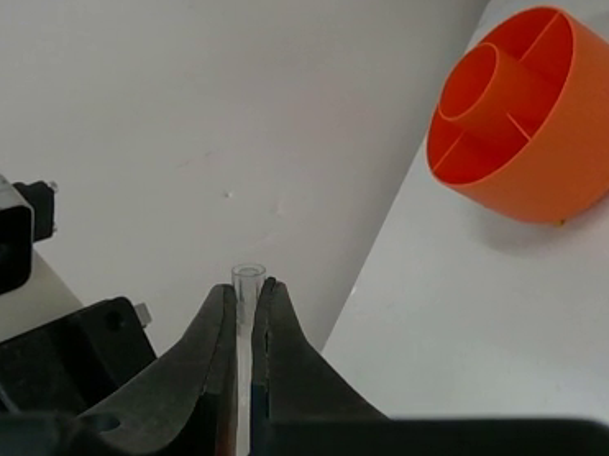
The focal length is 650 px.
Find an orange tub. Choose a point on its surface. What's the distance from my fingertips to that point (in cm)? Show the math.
Where the fingertips would meet: at (254, 296), depth ≈ 14.9 cm
Orange tub: at (542, 114), depth ≈ 44.0 cm
Ahead = object depth − fingertip depth = 44.0 − 14.9 = 29.1 cm
Right of the fingertips ≈ 18.6 cm
Down from the fingertips ≈ -8.6 cm
Total distance = √(ahead² + right² + down²) = √(29.1² + 18.6² + (-8.6)²) = 35.6 cm
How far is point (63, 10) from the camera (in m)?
0.66
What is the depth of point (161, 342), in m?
0.72
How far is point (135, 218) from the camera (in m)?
0.70
